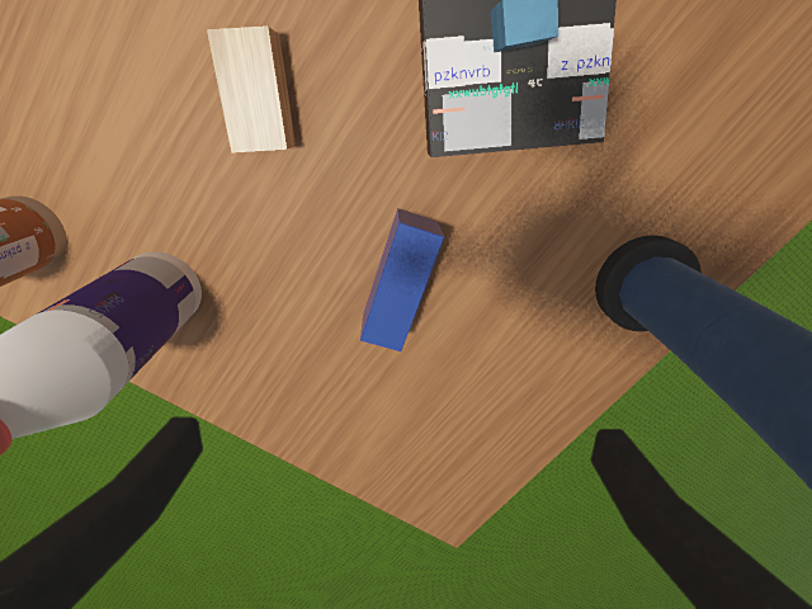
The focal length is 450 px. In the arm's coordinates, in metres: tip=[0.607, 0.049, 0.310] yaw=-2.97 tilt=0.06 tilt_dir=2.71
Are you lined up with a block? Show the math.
Block: at (400, 279)
Where the gripper would land: (389, 210)
Error right in the image ≈ 0.009 m
Error up in the image ≈ -0.044 m
Image right, in the arm's axes = (cos(yaw), sin(yaw)) = (cos(-2.97), sin(-2.97)) = (-0.985, -0.171)
Image up, in the arm's axes = (-sin(yaw), cos(yaw)) = (0.171, -0.985)
Move = error right × image right + error up × image up = 0.009 × (-0.985, -0.171) + (-0.044) × (0.171, -0.985) = (-0.016, 0.042) m
Target = tip + move = (0.607, 0.049) + (-0.016, 0.042) = (0.591, 0.091) m
Distance to move = √((-0.016)² + 0.042²) = 0.045 m
Lined up (within 0.02 m)? 0.045 ≥ 0.02, so no
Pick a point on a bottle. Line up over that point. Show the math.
Bottle: at (91, 344)
Where the gripper would land: (389, 210)
Error right in the image ≈ -0.179 m
Error up in the image ≈ -0.054 m
Image right, in the arm's axes = (cos(yaw), sin(yaw)) = (cos(-2.97), sin(-2.97)) = (-0.985, -0.171)
Image up, in the arm's axes = (-sin(yaw), cos(yaw)) = (0.171, -0.985)
Move = error right × image right + error up × image up = -0.179 × (-0.985, -0.171) + (-0.054) × (0.171, -0.985) = (0.167, 0.084) m
Target = tip + move = (0.607, 0.049) + (0.167, 0.084) = (0.774, 0.133) m
Distance to move = √(0.167² + 0.084²) = 0.187 m
Lined up to begin with (within 0.02 m)? 0.187 ≥ 0.02, so no
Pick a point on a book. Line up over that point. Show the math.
Book: at (515, 80)
Where the gripper would land: (389, 210)
Error right in the image ≈ 0.089 m
Error up in the image ≈ 0.101 m
Image right, in the arm's axes = (cos(yaw), sin(yaw)) = (cos(-2.97), sin(-2.97)) = (-0.985, -0.171)
Image up, in the arm's axes = (-sin(yaw), cos(yaw)) = (0.171, -0.985)
Move = error right × image right + error up × image up = 0.089 × (-0.985, -0.171) + 0.101 × (0.171, -0.985) = (-0.070, -0.115) m
Target = tip + move = (0.607, 0.049) + (-0.070, -0.115) = (0.537, -0.066) m
Distance to move = √((-0.070)² + (-0.115)²) = 0.135 m
Lined up to begin with (within 0.02 m)? 0.135 ≥ 0.02, so no
